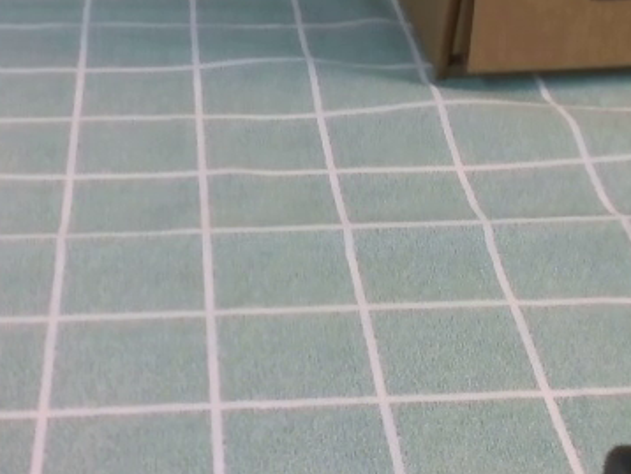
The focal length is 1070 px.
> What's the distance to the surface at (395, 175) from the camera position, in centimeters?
Depth: 40.2 cm.
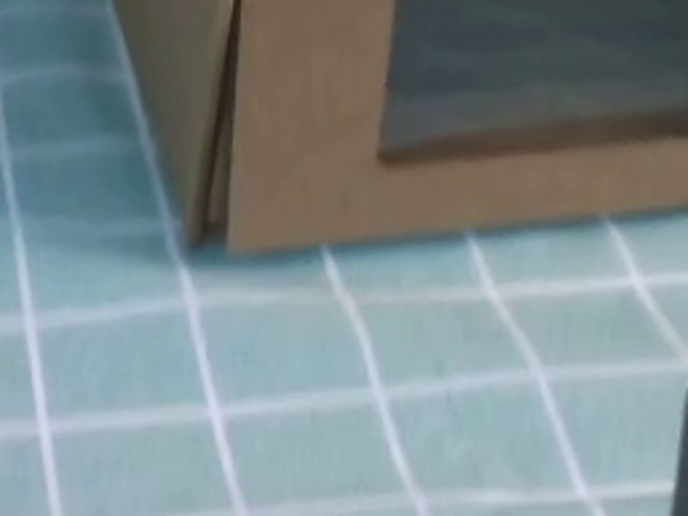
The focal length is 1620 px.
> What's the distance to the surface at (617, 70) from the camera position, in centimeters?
Depth: 51.1 cm.
